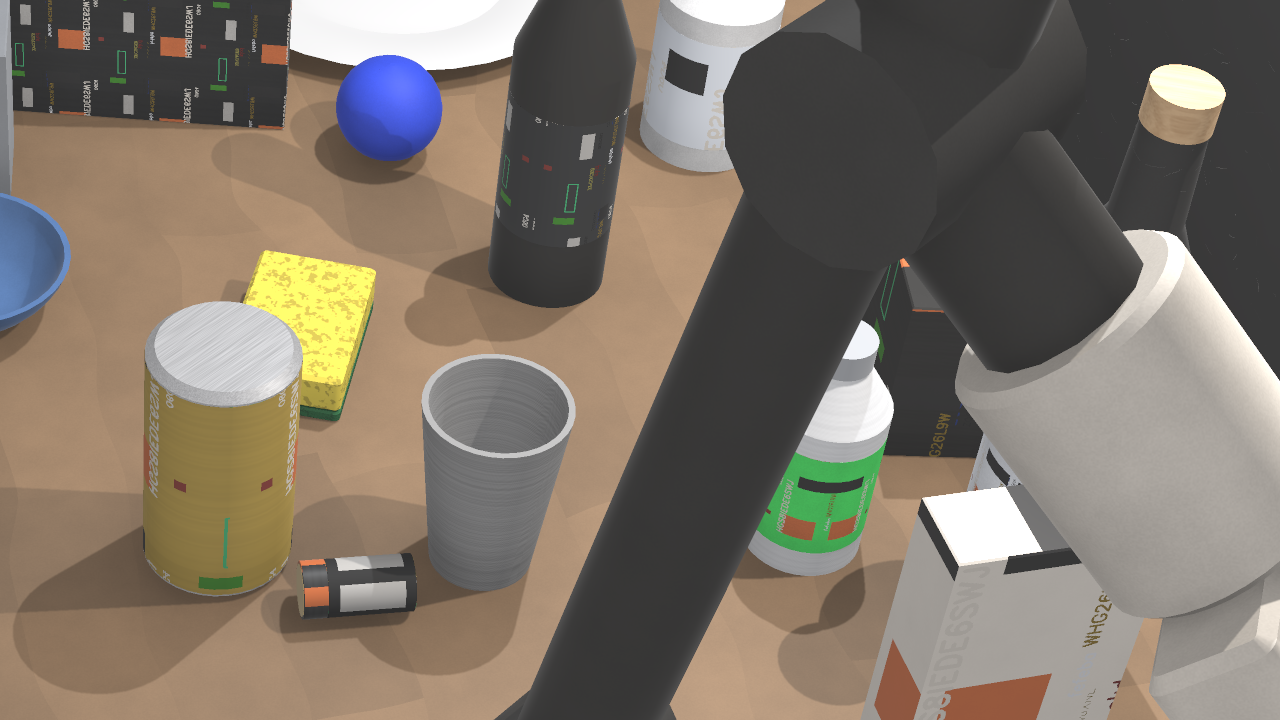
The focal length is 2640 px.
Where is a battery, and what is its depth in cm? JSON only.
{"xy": [356, 586], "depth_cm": 115.4}
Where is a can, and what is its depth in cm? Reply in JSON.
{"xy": [220, 447], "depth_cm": 110.5}
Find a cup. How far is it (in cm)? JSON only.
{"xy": [484, 487], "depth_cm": 113.9}
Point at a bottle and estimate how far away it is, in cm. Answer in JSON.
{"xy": [831, 471], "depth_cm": 118.3}
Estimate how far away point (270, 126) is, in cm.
142.9
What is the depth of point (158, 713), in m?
1.11
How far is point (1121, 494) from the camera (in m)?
0.66
